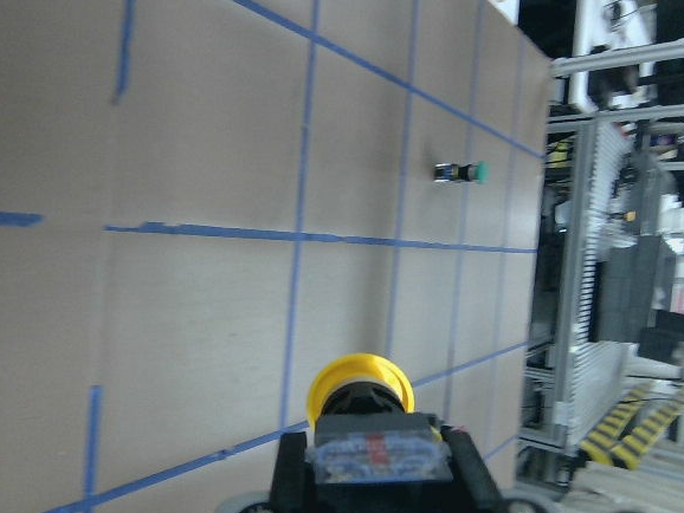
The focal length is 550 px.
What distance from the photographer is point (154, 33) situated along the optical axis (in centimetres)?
49.0

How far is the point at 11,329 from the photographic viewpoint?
0.404 metres

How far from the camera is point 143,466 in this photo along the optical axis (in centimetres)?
50.7

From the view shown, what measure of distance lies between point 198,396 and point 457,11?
79.1cm

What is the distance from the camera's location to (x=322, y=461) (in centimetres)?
13.3

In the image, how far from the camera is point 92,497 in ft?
1.530

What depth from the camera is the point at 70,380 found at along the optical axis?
44.4 centimetres

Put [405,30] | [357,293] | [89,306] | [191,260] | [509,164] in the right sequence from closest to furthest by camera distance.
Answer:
[89,306]
[191,260]
[357,293]
[405,30]
[509,164]

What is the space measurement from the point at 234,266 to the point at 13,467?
0.881 feet

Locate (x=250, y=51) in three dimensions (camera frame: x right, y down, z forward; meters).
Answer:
(-0.097, -0.218, 0.584)

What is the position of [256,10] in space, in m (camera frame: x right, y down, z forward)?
(-0.092, -0.263, 0.588)

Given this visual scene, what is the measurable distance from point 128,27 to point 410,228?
53.7cm

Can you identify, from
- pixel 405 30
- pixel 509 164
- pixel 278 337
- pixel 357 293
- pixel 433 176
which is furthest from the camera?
pixel 509 164

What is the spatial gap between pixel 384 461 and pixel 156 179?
428 millimetres

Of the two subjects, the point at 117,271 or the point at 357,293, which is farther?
the point at 357,293

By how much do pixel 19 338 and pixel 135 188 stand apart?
0.156 meters

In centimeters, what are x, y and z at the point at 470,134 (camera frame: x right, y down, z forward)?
(24.4, -23.3, 105.4)

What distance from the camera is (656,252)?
197.2cm

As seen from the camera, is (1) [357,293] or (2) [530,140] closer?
(1) [357,293]

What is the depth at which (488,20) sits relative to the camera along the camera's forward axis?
3.554 ft

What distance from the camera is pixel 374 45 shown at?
30.41 inches

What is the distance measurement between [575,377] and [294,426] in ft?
5.075

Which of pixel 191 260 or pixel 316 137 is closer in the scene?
pixel 191 260
